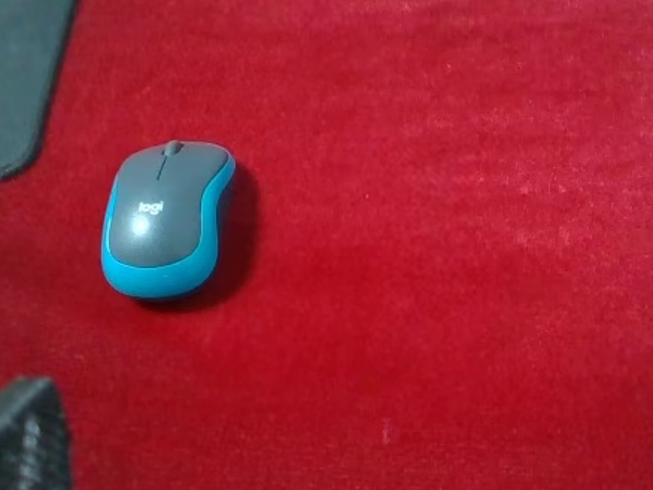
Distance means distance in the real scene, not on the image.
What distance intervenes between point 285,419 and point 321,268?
0.078 metres

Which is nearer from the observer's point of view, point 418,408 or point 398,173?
point 418,408

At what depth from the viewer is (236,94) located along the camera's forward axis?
51.4cm

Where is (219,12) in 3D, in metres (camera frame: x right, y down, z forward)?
(-0.066, -0.145, 0.560)

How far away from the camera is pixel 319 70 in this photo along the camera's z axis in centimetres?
51.7

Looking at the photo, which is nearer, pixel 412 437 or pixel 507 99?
pixel 412 437

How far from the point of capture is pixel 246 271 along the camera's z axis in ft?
1.444

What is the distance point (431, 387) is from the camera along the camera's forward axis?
1.275 ft

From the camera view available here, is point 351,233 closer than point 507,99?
Yes

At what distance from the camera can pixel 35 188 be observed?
1.618ft

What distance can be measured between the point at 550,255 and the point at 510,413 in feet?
0.273

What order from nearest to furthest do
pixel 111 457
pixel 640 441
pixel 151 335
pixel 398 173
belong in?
pixel 640 441 → pixel 111 457 → pixel 151 335 → pixel 398 173

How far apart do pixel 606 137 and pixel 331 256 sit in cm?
15.5

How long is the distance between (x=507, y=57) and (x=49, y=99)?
0.265 m

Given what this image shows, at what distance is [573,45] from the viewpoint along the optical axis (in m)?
0.498

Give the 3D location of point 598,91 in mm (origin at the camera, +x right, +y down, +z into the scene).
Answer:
(146, -83, 475)

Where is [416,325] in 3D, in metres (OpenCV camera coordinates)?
(0.041, 0.037, 0.408)

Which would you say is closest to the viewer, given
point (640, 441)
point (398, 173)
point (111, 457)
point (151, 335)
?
point (640, 441)

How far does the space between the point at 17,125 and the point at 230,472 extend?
25.1 centimetres

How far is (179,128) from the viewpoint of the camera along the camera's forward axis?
50.5 cm

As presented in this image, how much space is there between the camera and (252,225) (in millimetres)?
456

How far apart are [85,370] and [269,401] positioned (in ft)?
0.290

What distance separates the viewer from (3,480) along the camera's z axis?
0.336 ft
